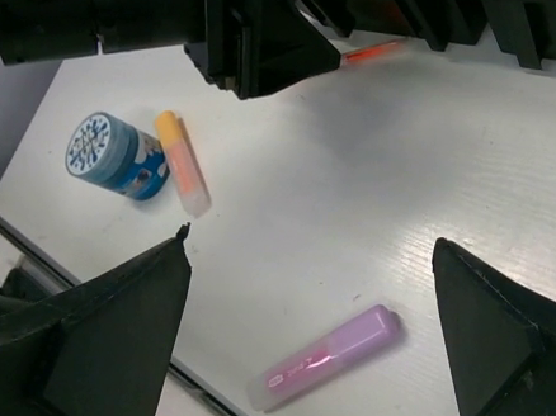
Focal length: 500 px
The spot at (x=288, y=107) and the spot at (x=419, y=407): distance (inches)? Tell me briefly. I'd say 10.1 inches.
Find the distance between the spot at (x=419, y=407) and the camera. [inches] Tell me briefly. Estimated at 11.4 inches.
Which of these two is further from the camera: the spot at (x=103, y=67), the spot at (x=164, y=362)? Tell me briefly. The spot at (x=103, y=67) is more distant.
